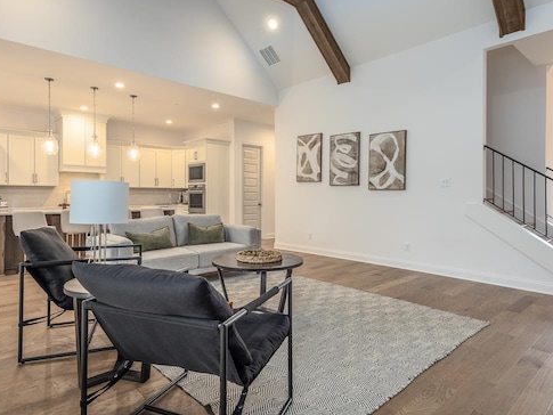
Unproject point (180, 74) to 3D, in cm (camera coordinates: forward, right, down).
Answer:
(555, -144, -198)

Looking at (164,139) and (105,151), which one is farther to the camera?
(164,139)

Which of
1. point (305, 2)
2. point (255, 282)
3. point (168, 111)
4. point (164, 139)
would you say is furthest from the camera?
point (164, 139)

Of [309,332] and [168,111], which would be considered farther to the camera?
[168,111]

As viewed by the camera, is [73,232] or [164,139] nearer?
[73,232]

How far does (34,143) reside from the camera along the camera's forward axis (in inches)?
274

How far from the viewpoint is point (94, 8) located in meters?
4.67

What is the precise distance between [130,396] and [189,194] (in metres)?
6.88

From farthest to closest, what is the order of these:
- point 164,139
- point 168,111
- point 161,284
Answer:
point 164,139
point 168,111
point 161,284

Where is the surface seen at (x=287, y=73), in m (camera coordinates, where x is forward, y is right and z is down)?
(6.75, 0.19, -2.40)

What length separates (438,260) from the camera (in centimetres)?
517

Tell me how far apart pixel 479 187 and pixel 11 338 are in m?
5.18

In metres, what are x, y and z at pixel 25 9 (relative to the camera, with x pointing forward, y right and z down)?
(4.14, -2.83, -2.23)

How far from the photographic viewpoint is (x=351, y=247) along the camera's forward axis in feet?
20.2

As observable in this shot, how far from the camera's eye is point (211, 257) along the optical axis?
14.9ft

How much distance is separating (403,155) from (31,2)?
507 cm

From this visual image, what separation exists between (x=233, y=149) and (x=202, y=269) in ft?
14.3

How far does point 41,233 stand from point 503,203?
5846 mm

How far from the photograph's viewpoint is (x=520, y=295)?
13.5 ft

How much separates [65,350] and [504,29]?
5528 mm

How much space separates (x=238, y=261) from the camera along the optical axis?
10.5 feet

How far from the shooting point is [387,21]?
17.3 ft

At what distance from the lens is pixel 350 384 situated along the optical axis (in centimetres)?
211
